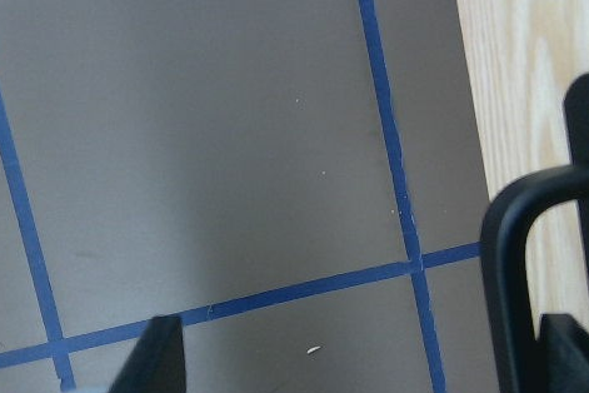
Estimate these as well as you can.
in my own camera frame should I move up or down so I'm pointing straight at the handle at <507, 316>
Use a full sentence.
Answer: For the fingers to point right at the handle at <507, 316>, the wrist-cam view says move up.
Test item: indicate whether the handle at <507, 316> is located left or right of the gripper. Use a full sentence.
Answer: Aligning the TCP with the handle at <507, 316> requires a shift to the right.
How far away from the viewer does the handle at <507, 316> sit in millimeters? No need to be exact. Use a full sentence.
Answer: The distance between the lens and the handle at <507, 316> is 140 mm.
